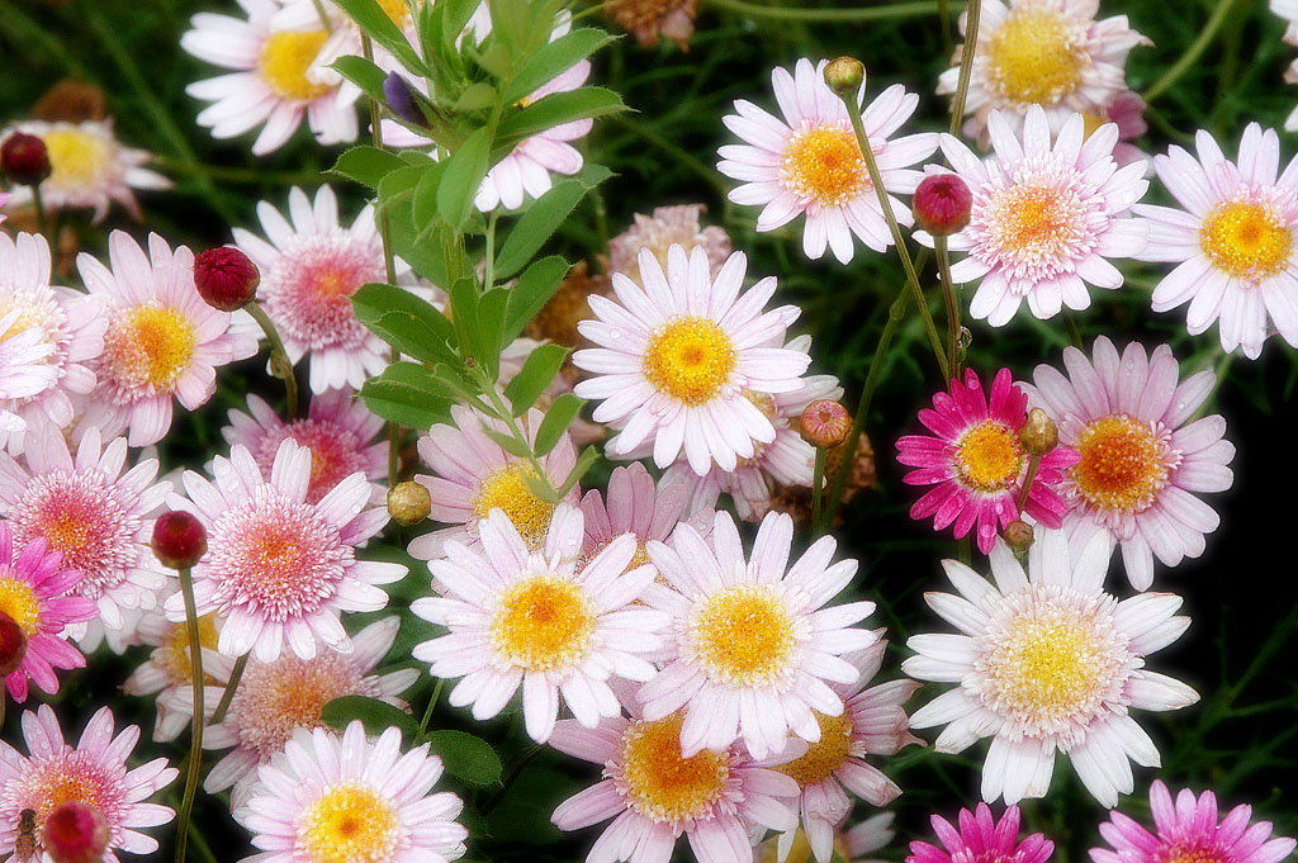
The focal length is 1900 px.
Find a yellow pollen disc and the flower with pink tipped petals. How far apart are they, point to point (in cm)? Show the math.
Yellow pollen disc: pixel (668, 772), depth ≈ 37.0 cm
Flower with pink tipped petals: pixel (1137, 450), depth ≈ 39.6 cm
Offset in the image plane ≈ 11.6 cm
Depth offset = 39.6 − 37.0 = 2.6 cm
Straight-line distance = √(offset in the image plane² + depth offset²) = √(11.6² + 2.6²) = 11.9 cm
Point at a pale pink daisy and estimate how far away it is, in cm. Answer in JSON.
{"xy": [1047, 669], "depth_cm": 37.2}
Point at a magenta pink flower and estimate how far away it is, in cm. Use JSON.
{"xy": [980, 461], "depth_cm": 38.7}
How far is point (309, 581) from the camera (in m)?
0.383
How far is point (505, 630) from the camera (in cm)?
36.1
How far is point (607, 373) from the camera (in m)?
0.382
